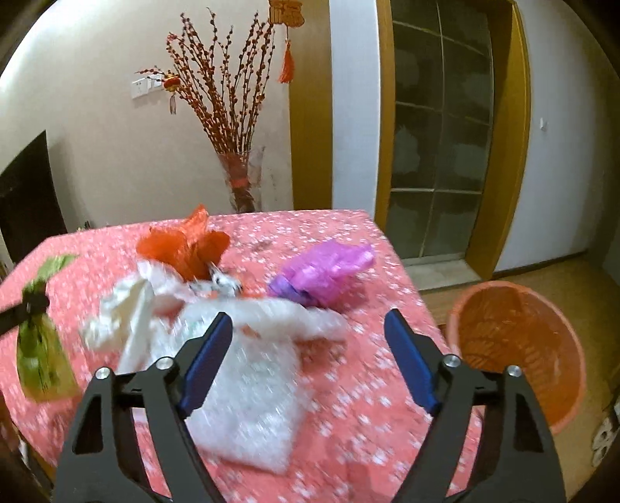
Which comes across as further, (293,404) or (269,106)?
(269,106)

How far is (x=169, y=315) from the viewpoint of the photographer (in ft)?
0.860

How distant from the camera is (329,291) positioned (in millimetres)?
251

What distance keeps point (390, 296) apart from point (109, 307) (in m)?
0.322

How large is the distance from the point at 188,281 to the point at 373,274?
0.260m

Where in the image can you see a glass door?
(442,135)

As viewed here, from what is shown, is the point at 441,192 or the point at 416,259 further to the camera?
the point at 416,259

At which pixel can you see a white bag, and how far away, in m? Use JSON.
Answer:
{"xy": [124, 321], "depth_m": 0.167}

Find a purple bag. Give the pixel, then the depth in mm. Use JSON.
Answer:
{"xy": [324, 271], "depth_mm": 258}

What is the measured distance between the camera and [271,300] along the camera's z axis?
183 millimetres

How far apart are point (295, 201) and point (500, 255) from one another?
1.445 metres

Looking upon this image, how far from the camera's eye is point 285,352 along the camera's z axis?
172mm

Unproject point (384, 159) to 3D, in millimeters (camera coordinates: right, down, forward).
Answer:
(315, -386, 908)

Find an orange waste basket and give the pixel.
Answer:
[519, 349]

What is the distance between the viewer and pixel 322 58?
0.668 m

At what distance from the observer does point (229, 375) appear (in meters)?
0.145

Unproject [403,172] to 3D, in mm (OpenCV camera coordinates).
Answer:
(545, -459, 1251)

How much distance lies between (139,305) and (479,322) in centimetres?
50.4

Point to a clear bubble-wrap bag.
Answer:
[252, 390]

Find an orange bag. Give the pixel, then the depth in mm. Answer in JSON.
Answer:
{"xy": [181, 247], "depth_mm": 295}

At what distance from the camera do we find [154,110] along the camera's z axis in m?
0.708

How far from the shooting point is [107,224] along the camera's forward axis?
94.0 centimetres

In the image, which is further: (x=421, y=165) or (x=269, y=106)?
(x=421, y=165)
